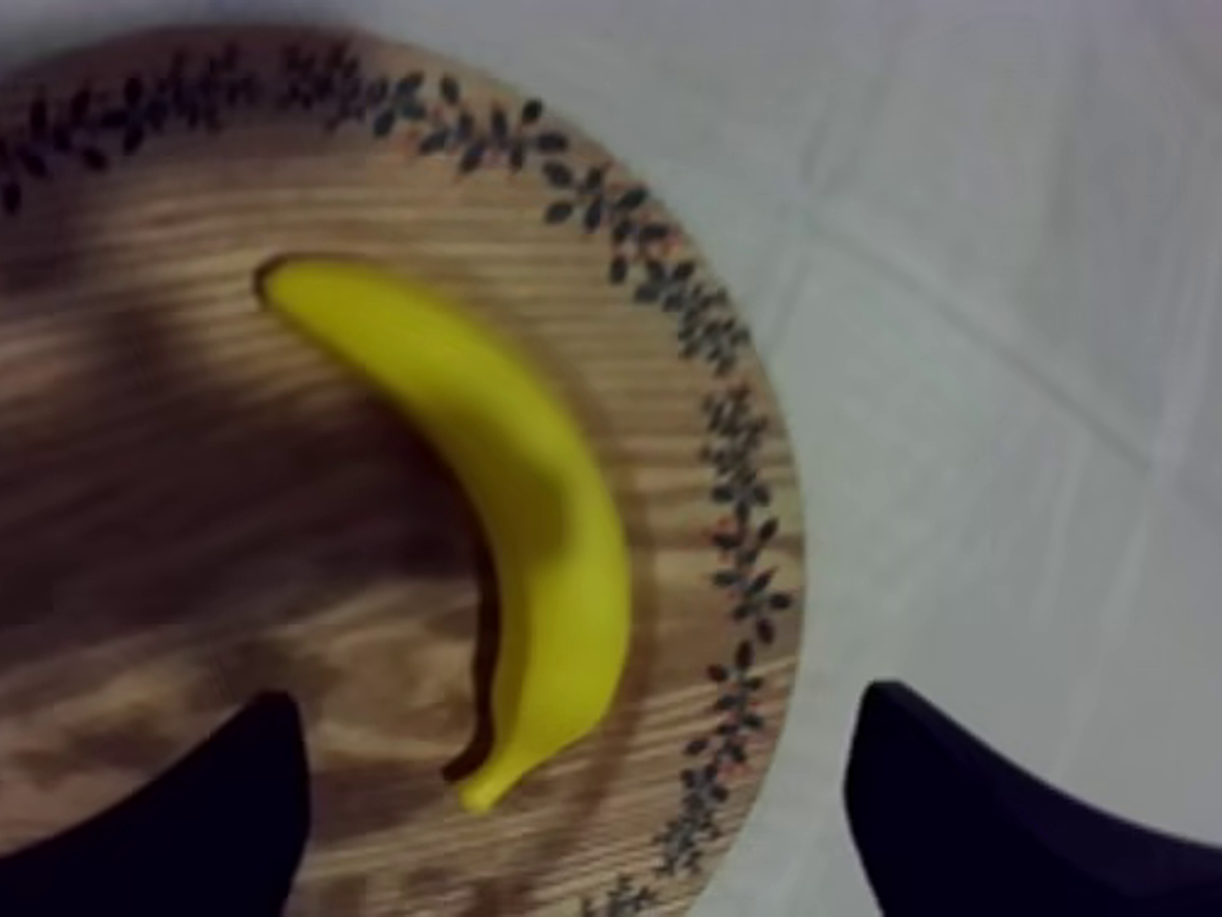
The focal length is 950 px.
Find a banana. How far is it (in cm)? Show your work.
Position in the image: (450, 371)
Edges: (386, 271), (572, 740)
Size in the image = √((572 − 386)² + (740 − 271)²) = 505 px
Real size ≈ 13.7 cm
Distance = focal length × real size / size in the image = 950 × 13.7 / 505 = 25.8 cm
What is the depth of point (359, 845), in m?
0.255
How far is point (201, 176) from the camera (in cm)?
22.6
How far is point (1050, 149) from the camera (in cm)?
34.0
